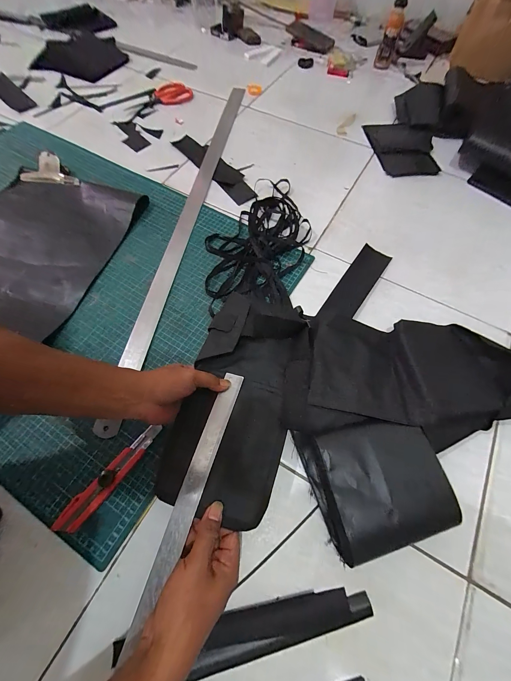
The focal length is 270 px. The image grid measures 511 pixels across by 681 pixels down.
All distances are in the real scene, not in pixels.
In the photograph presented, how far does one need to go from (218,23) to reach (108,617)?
1.605m

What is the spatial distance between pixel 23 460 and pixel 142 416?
8.66 inches

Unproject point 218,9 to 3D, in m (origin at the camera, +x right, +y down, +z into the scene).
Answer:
(-0.128, -1.156, 0.925)

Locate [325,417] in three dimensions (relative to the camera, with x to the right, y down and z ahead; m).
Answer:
(0.101, 0.111, 0.382)

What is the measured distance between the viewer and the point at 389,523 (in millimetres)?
319

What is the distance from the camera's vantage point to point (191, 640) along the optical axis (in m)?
0.233

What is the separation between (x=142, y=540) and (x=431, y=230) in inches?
29.90

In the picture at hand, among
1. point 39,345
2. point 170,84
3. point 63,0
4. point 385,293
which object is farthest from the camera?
point 63,0

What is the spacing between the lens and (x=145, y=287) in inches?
20.11

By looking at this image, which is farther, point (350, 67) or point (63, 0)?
point (63, 0)

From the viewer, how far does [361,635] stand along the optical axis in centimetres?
30.9

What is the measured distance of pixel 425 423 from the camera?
1.231 feet

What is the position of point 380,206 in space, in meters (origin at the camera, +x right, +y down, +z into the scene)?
(0.290, -0.311, 0.613)

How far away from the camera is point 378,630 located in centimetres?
31.1

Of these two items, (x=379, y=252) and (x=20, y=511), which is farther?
(x=379, y=252)

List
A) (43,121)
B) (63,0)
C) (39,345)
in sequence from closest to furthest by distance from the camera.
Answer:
1. (39,345)
2. (43,121)
3. (63,0)

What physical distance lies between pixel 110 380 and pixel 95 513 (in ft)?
0.638

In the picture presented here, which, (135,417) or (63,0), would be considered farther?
(63,0)

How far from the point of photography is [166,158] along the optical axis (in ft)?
2.222

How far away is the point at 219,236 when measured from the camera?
0.562m

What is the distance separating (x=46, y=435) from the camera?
39.6 centimetres

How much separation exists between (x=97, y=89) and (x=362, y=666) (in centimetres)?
137.3

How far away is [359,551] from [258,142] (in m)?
0.892
